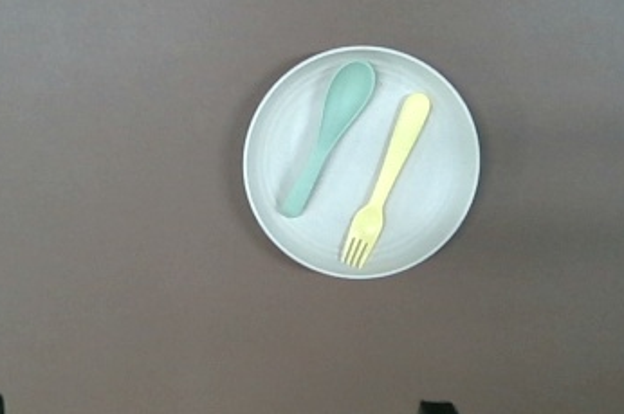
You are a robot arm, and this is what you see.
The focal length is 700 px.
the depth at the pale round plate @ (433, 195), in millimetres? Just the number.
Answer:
610
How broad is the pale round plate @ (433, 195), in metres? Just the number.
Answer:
0.200
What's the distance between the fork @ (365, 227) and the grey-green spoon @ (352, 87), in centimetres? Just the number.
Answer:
12.3
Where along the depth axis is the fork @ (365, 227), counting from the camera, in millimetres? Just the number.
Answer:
614
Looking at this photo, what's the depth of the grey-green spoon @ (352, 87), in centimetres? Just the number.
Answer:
59.0
